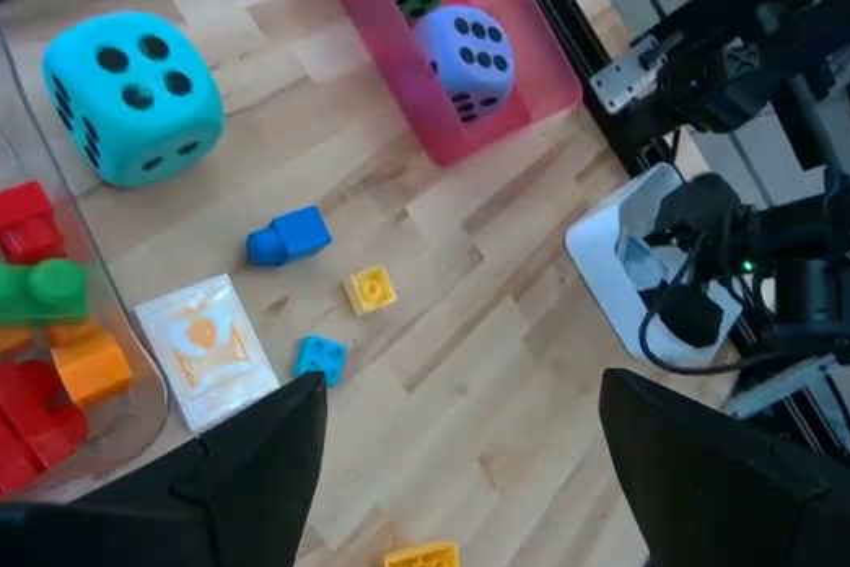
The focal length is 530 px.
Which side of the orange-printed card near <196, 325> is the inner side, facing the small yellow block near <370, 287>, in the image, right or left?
Right
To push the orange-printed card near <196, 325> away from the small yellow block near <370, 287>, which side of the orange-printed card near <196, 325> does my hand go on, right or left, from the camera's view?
Right
